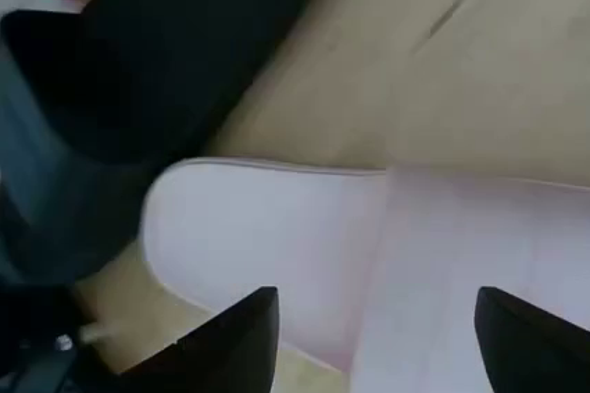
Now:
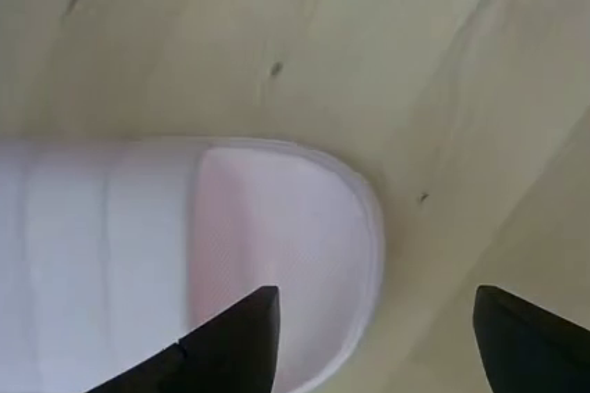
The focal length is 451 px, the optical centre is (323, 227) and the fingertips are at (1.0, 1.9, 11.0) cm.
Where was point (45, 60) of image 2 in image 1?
[389, 86]
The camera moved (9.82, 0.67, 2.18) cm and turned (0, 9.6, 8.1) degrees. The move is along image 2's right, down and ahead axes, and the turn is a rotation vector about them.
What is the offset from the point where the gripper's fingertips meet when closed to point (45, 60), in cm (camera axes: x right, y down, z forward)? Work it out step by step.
Match in image 1: (389, 86)
Lens distortion: small
Corrected for the turn = (389, 86) rotated by (0, -9.6, -8.1) degrees = (293, 84)
Shift in x = 293 - 45 = 248 px
Pixels from centre = 293 - 323 = -30 px
Depth = (focal length * move right - pixels from centre * move ahead) / shift = (451 * 9.82 - (-30) * 2.18) / 248 = (4428.82 - (-65.4)) / 248 = 4494.22 / 248 = 18.1 cm
Right of the camera ~ -11.3 cm
Down from the camera ~ -6.8 cm
Offset = (right, down, depth) - fingertips = (-11.3, -6.8, 18.1) - (1.0, 1.9, 11.0) = (-12.3, -8.7, 7.1) cm
Is that point where the fingertips would close? no
